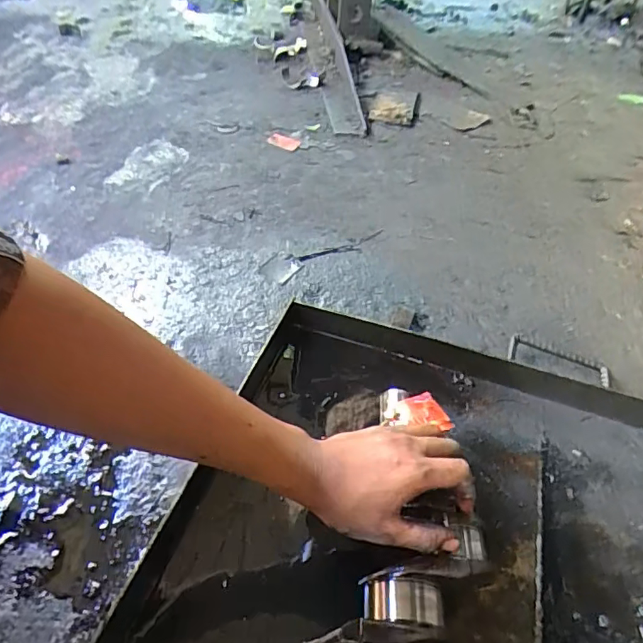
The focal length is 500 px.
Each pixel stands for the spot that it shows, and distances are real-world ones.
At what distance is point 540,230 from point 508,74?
0.697 m

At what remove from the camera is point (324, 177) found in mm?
1018

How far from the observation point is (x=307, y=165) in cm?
103.6

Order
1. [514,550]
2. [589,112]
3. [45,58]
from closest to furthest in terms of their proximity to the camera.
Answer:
[514,550], [589,112], [45,58]

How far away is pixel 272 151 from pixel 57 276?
0.864 meters

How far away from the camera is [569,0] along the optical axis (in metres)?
1.830

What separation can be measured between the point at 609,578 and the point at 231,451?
411 millimetres

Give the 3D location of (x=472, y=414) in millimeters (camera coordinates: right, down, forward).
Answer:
(188, 115, 624)

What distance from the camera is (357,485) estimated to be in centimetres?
37.1

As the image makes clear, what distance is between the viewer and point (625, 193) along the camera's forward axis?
40.01 inches

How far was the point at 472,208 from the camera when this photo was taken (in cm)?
91.9

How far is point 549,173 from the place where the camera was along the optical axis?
1033 mm

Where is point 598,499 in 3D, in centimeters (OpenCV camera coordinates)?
(30.4, 19.6, 55.1)

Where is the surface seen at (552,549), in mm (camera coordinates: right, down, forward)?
(234, 231, 509)

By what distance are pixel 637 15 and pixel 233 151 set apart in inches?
63.65

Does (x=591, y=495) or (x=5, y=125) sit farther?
(x=5, y=125)

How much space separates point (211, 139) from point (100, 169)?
26.3 centimetres

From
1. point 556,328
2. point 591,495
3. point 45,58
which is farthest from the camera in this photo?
point 45,58

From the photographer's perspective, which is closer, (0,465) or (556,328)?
(0,465)

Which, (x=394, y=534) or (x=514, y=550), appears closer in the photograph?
(x=394, y=534)

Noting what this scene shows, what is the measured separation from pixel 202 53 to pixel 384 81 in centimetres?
46.5

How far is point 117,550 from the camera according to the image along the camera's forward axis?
0.494 meters

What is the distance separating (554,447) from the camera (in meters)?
0.589
